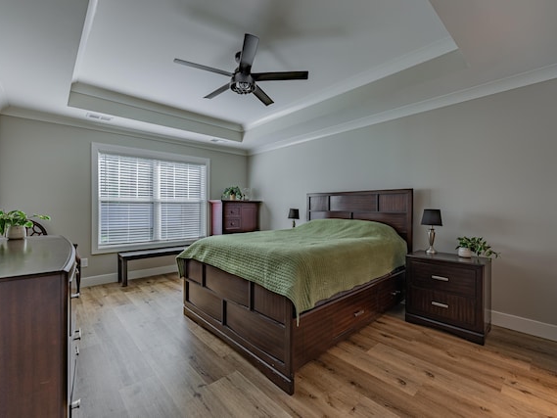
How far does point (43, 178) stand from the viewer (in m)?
3.90

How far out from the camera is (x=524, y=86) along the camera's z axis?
281 centimetres

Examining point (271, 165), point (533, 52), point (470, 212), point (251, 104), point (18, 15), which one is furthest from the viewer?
point (271, 165)

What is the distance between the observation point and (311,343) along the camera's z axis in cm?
219

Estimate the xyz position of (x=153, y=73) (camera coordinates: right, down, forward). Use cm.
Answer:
(-149, -160, 322)

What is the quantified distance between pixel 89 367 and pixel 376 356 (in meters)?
2.34

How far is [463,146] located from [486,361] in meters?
2.25

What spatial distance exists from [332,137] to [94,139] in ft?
12.7

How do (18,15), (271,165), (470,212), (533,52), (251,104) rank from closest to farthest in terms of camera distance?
(18,15) < (533,52) < (470,212) < (251,104) < (271,165)

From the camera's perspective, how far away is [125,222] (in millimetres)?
4727

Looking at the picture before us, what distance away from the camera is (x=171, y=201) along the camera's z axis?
17.3 feet

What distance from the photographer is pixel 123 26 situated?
2377mm

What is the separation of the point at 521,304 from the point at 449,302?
79cm

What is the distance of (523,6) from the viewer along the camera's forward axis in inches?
74.4

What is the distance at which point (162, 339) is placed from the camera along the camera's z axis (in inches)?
103

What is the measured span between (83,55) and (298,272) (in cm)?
312

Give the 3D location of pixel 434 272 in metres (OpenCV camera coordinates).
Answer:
(1.61, 0.66, 2.85)

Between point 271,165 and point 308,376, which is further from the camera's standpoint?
point 271,165

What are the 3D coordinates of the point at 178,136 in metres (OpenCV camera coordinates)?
(-1.82, -1.32, 4.94)

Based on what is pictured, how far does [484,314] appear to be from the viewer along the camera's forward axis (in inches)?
101

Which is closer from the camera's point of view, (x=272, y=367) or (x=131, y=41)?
(x=272, y=367)

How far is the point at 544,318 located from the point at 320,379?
2.40 metres

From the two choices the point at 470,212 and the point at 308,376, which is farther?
the point at 470,212
